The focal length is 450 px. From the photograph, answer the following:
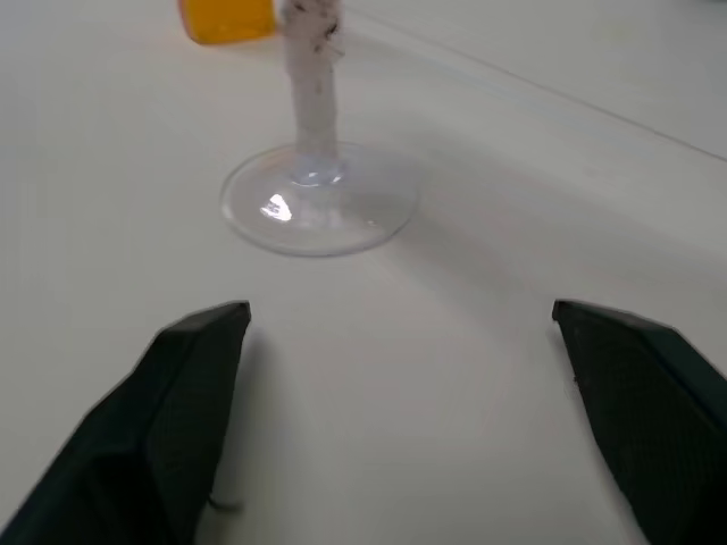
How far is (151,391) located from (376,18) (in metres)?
0.318

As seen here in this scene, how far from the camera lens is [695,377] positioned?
0.064 meters

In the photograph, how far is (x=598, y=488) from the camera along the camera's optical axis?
0.277 feet

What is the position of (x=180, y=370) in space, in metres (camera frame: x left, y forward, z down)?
(0.026, 0.066, 0.015)

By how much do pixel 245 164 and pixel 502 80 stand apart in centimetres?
15.2

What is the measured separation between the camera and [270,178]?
16.8 cm

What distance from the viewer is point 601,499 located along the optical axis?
0.083 m

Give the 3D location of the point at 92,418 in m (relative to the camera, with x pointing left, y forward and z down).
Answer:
(0.036, 0.061, 0.020)

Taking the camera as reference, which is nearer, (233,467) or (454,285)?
(233,467)

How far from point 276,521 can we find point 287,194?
4.27 inches

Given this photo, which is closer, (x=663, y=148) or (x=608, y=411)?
(x=608, y=411)

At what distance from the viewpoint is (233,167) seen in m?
0.177

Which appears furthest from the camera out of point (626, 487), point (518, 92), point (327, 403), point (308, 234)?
point (518, 92)

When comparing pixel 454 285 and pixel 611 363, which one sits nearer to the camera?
pixel 611 363

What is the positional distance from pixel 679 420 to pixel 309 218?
0.117 meters

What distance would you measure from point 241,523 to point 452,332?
6.7 centimetres

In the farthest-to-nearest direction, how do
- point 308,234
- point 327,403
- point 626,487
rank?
point 308,234 → point 327,403 → point 626,487

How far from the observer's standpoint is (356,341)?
0.117 metres

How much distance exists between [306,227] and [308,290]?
0.092 ft

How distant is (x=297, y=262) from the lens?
0.141 meters

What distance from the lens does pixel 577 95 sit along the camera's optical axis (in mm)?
229

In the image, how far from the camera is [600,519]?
3.18 inches

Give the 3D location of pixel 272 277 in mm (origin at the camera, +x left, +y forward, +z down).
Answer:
(25, 136, 2)
